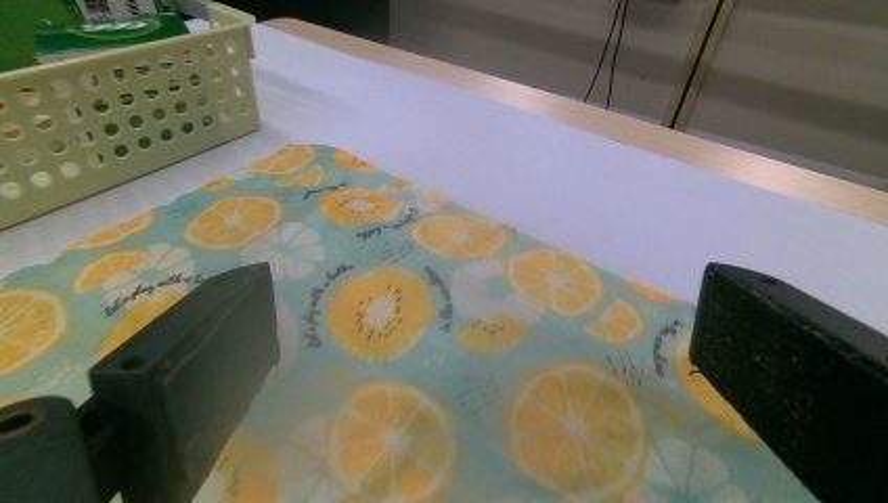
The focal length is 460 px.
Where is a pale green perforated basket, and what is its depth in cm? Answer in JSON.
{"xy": [109, 114], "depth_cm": 27.2}
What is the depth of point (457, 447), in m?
0.174
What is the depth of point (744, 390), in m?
0.080
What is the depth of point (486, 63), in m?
1.608
